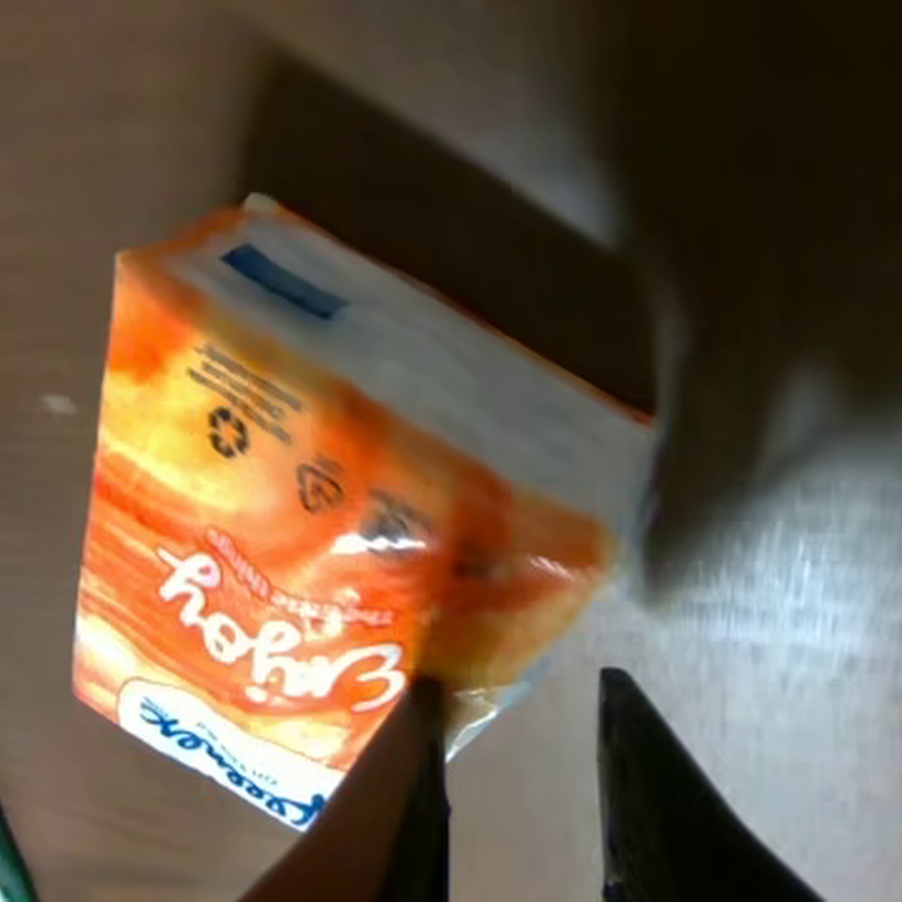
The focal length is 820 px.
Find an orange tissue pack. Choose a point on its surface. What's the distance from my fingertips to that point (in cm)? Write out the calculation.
Where the fingertips would meet: pixel (501, 746), depth ≈ 9.5 cm
Orange tissue pack: pixel (369, 479), depth ≈ 7.6 cm
Ahead = object depth - fingertip depth = 7.6 - 9.5 = -1.9 cm
Right of the fingertips ≈ -1.2 cm
Down from the fingertips ≈ -3.2 cm
Total distance = √(ahead² + right² + down²) = √((-1.9)² + (-1.2)² + (-3.2)²) = 3.9 cm
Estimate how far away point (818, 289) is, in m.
0.075
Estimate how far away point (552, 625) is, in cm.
8.6
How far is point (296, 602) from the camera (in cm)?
8.3
